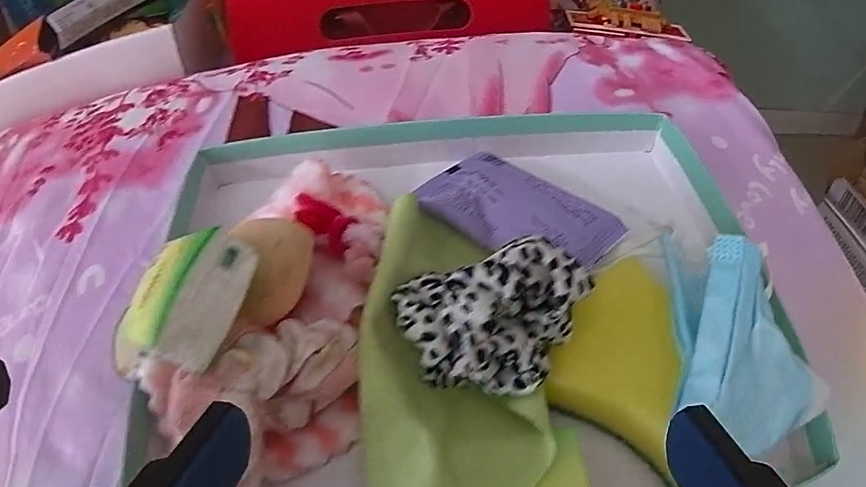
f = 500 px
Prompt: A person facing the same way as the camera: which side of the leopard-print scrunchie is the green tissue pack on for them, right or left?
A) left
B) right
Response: A) left

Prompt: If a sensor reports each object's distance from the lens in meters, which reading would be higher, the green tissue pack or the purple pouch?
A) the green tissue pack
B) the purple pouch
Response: B) the purple pouch

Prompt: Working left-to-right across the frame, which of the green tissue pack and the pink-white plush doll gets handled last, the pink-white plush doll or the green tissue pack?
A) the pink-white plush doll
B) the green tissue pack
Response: A) the pink-white plush doll

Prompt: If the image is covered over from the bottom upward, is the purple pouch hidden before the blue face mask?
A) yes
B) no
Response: B) no

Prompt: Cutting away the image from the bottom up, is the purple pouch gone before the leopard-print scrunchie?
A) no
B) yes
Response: A) no

